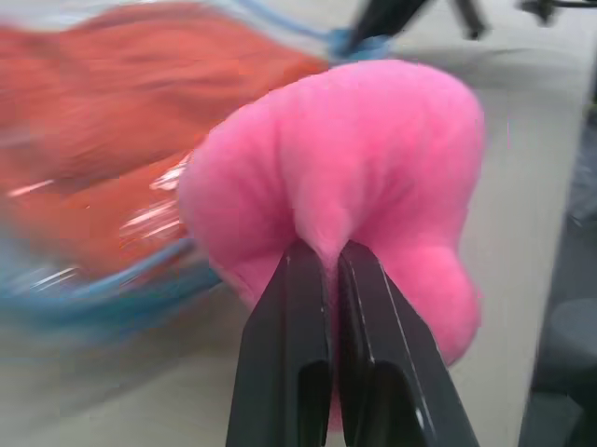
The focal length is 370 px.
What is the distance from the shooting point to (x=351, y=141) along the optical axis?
0.272ft

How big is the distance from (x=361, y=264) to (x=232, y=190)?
35 millimetres

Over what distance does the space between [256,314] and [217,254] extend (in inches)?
1.32

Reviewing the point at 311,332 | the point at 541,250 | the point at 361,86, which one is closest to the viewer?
the point at 311,332

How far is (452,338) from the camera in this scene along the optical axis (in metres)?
0.088

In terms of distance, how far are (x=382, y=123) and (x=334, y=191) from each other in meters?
0.021

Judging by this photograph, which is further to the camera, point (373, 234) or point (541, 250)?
point (541, 250)

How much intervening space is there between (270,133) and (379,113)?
0.085ft

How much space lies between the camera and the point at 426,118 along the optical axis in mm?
90

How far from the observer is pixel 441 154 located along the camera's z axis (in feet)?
0.299

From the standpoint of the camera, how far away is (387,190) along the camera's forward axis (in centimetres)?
8.9

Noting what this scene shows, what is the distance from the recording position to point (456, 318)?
8.9cm

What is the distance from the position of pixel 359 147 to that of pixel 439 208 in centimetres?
2.9

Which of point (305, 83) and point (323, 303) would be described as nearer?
point (323, 303)

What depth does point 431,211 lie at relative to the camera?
9.5 centimetres

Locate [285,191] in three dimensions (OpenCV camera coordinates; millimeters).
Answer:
(-3, -8, 86)

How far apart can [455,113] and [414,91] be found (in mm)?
12

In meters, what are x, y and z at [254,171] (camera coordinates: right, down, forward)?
(-0.010, -0.012, 0.085)

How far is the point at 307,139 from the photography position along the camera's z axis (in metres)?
0.083

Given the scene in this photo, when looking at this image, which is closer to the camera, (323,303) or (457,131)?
(323,303)

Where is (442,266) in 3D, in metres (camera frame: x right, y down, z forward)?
(0.037, 0.011, 0.095)

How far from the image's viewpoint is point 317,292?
6.8cm

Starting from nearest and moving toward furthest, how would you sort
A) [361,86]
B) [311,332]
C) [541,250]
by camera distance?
1. [311,332]
2. [361,86]
3. [541,250]
